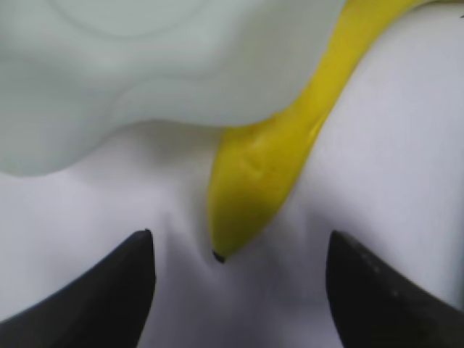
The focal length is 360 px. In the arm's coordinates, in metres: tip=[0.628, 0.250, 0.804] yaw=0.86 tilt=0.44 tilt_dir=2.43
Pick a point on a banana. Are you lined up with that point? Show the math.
Banana: at (259, 159)
Spot straight below the gripper: (238, 244)
Offset right in the image ≈ 0.007 m
Offset up in the image ≈ 0.033 m
Image right, in the arm's axes = (cos(yaw), sin(yaw)) = (cos(0.86), sin(0.86)) = (0.652, 0.758)
Image up, in the arm's axes = (-sin(yaw), cos(yaw)) = (-0.758, 0.652)
Move = offset right · image right + offset up · image up = 0.007 · (0.652, 0.758) + 0.033 · (-0.758, 0.652) = (-0.020, 0.027) m
Goal = tip + move = (0.628, 0.250) + (-0.020, 0.027) = (0.608, 0.277) m
Length of the move = √((-0.020)² + 0.027²) = 0.034 m
Lined up (within 0.02 m)? 0.034 ≥ 0.02, so no
